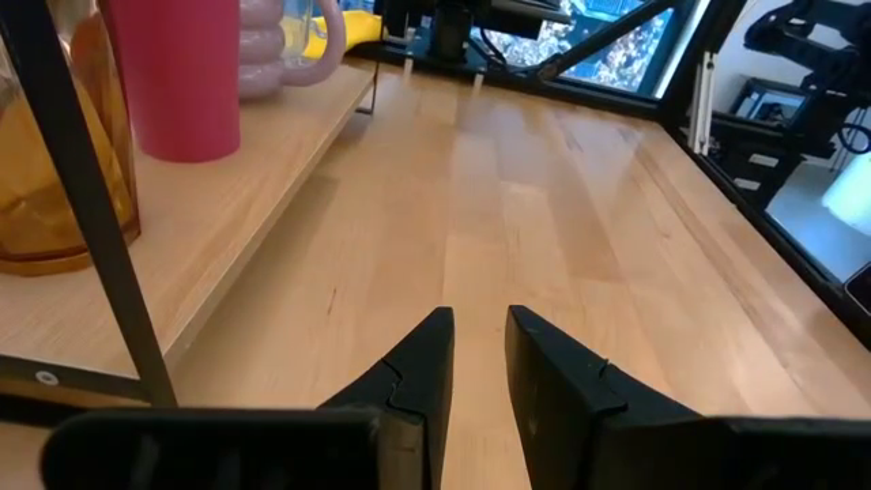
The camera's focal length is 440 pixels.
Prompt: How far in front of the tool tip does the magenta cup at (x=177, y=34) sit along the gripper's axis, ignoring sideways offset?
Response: 16.4 centimeters in the pointing direction.

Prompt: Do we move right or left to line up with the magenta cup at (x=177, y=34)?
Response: I'd say left.

